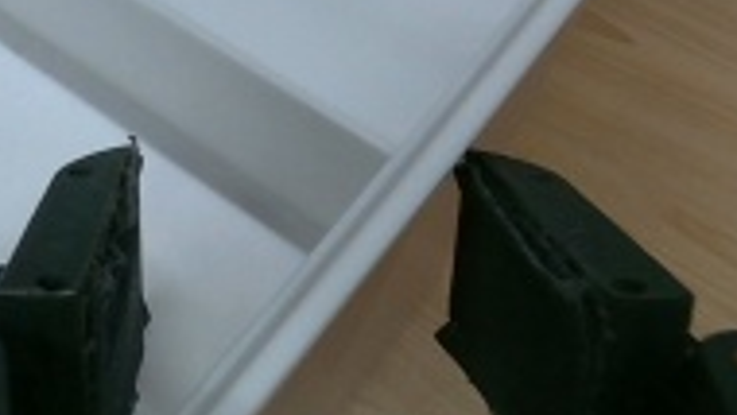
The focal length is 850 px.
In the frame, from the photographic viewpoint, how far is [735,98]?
0.277m

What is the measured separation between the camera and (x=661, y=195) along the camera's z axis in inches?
10.04

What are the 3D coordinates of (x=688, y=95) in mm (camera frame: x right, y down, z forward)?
(96, -35, 275)

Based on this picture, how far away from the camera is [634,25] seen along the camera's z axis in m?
0.288

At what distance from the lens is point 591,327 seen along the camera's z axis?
74 millimetres

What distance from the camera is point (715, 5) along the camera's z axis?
0.297m

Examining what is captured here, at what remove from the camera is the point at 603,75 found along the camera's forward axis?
0.275m

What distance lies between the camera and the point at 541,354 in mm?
80

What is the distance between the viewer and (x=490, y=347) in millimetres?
89

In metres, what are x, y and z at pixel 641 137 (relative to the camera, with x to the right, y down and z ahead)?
(0.079, -0.021, 0.265)

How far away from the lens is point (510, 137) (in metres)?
0.259

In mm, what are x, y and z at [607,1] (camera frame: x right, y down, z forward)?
(77, -68, 291)

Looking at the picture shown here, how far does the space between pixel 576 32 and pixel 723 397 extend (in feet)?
0.751
